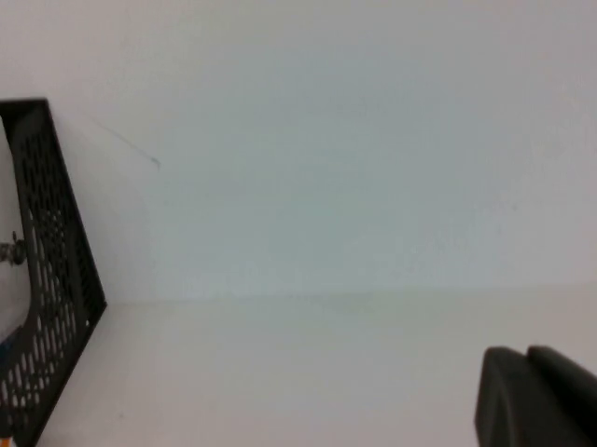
The spot at (251, 327) appears at a camera distance of 67.8cm.
Seen from the camera, the spot at (477, 192) lies at a depth of 64.3cm.
The additional distance from the camera to the spot at (485, 267), beyond the spot at (187, 105), is 10.2cm.
